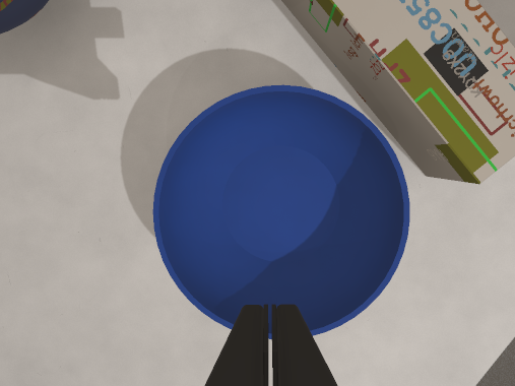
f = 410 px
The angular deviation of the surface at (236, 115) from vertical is 23 degrees.
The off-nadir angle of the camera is 6 degrees.
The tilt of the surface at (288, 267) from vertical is 51 degrees.
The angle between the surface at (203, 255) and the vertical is 35 degrees.
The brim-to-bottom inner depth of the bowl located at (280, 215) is 5cm.
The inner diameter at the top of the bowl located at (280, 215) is 15cm.
